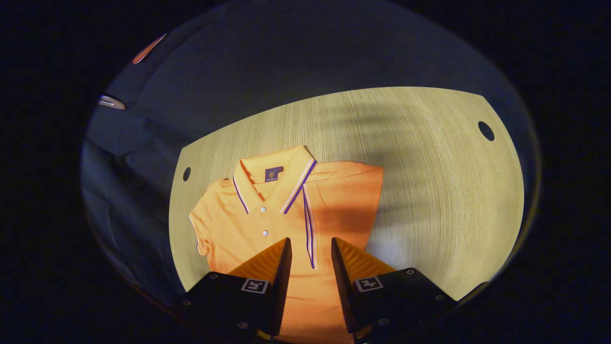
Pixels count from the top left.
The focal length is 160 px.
### Out of the spot at pixel x=222, y=100 and the wooden table at x=431, y=191, which one is the farther away?
(1) the spot at pixel x=222, y=100 (2) the wooden table at x=431, y=191
(1)

### Estimate the distance between the camera and the orange polo shirt at x=344, y=191.
(1) 39 centimetres (2) 22 centimetres (3) 12 centimetres (4) 69 centimetres
(2)

### I need to know which is nearer the camera, the spot at pixel x=301, y=188 or the spot at pixel x=277, y=91.
(1) the spot at pixel x=301, y=188 (2) the spot at pixel x=277, y=91
(1)

### From the camera, how far is the spot at pixel x=267, y=103?
(1) 7 centimetres (2) 15 centimetres (3) 33 centimetres (4) 70 centimetres
(3)

